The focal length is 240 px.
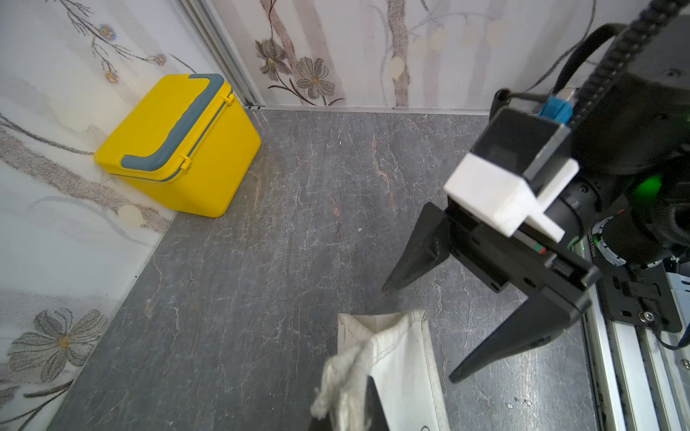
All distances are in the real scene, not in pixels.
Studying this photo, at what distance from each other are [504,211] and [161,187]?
44.7cm

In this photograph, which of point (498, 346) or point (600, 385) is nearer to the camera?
point (498, 346)

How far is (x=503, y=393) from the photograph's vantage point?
0.284m

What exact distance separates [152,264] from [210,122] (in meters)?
0.255

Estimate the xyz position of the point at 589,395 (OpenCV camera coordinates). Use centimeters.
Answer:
(26.9, 19.4, 27.2)

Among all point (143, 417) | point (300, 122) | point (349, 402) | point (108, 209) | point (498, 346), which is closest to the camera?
point (349, 402)

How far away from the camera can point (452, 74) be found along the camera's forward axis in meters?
0.455

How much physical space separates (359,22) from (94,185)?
0.494 m

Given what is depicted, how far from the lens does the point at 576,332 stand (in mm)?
296

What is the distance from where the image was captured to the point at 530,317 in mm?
129

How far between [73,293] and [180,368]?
0.201 m

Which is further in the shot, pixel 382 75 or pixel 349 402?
pixel 382 75

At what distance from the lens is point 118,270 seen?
0.416 m

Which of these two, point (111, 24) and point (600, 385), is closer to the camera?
point (600, 385)

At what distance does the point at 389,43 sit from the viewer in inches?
17.13

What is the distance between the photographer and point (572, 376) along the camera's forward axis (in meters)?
0.281

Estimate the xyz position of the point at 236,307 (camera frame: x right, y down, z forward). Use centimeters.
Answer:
(-17.5, 13.7, 36.9)

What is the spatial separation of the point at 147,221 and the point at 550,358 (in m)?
0.650

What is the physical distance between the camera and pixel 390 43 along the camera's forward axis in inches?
17.12

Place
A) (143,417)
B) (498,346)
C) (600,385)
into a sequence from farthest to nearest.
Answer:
(143,417) > (600,385) > (498,346)

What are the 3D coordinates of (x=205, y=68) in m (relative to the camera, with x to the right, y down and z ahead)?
(-0.305, -0.280, 0.503)

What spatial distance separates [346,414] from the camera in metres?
0.068

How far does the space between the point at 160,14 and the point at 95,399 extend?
1.875 feet
